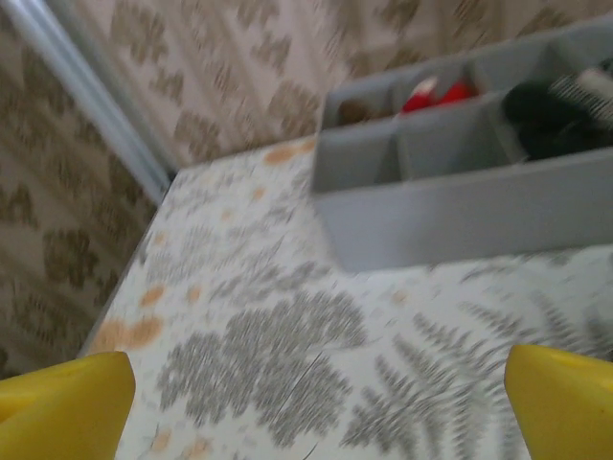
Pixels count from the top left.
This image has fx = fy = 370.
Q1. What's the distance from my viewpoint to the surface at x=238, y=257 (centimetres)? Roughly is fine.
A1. The camera sees the surface at x=238, y=257 at a depth of 34 centimetres.

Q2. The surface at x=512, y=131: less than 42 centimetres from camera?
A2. yes

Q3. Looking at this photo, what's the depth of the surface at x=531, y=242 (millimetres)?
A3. The estimated depth of the surface at x=531, y=242 from the camera is 240 millimetres.

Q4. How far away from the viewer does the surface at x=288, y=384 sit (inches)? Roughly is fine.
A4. From the viewpoint of this photo, the surface at x=288, y=384 is 9 inches away.

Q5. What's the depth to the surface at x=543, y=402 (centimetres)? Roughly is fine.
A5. The surface at x=543, y=402 sits 8 centimetres from the camera.

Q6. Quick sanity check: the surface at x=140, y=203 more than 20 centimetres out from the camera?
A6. yes

